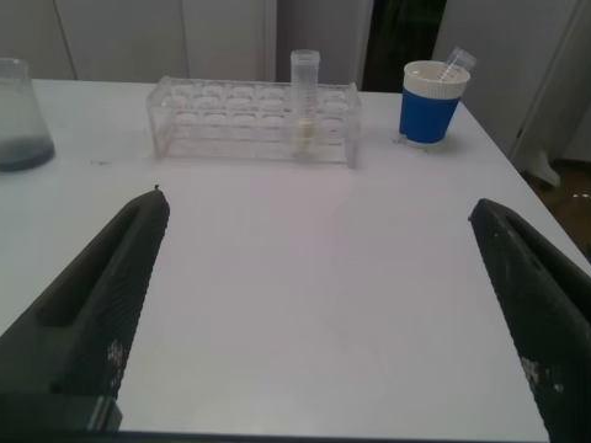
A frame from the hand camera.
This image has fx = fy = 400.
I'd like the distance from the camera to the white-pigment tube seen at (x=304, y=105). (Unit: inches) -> Looks like 17.9 in.
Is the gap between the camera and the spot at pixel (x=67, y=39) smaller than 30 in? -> no
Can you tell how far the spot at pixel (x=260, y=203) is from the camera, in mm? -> Roughly 415 mm from the viewpoint.
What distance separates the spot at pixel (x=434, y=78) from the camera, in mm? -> I'd estimate 508 mm.
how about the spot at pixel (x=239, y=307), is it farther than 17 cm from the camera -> yes
